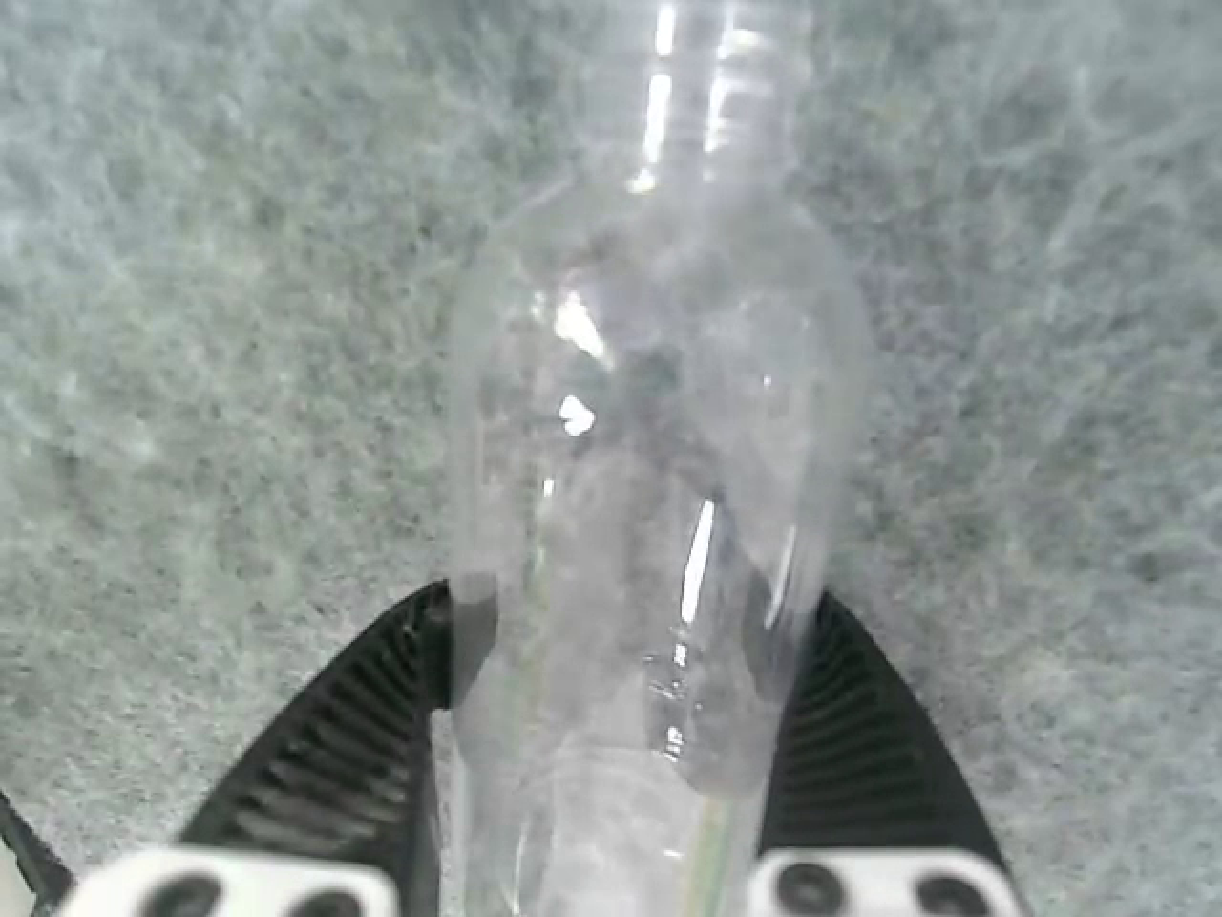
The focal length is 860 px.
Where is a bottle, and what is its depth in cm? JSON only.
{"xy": [659, 348], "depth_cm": 10.0}
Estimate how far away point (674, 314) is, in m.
0.10
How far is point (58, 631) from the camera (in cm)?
15.1
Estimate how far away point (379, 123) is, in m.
0.10
